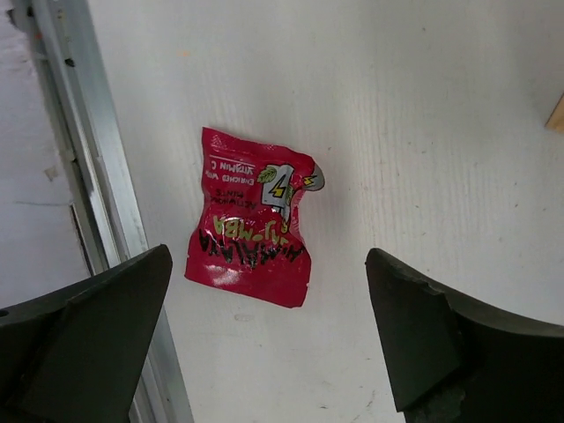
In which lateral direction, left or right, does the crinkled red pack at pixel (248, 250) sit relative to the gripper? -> That's left.
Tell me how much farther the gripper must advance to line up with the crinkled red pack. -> Around 44 mm forward.
